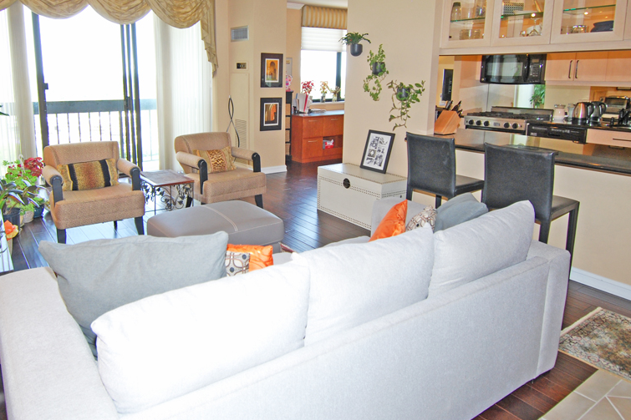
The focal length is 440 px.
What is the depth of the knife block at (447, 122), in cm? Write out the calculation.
Opposite edges: (434, 123), (459, 123)
Actual size ≈ 24.2 cm
Apparent size = 459 - 434 = 25 px
Depth = focal length · actual size / apparent size = 440 · 24.2 / 25 = 425.9 cm
